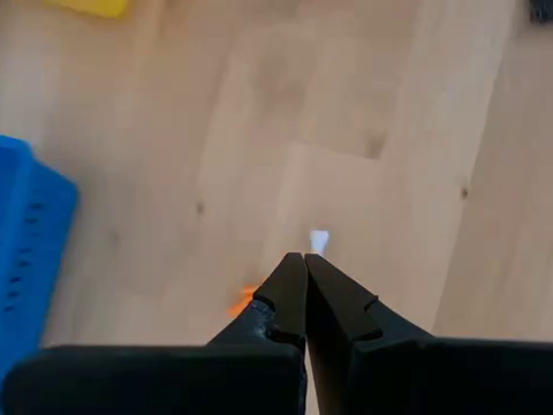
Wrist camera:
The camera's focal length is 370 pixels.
depth check: the point at x=536, y=208 vs the point at x=151, y=108, which is farther
The point at x=151, y=108.
What's the camera depth reading for the point at x=330, y=170?
Roughly 195 mm.
Estimate the camera's range to the point at x=51, y=140.
Around 211 mm.
What's the camera's distance to the point at x=154, y=24?
209 mm or so.
camera to the point at x=133, y=21 distance pls
The camera is 211 mm from the point at x=133, y=21.
For this image, determine the depth of the point at x=387, y=73.
Somewhere near 195 mm.
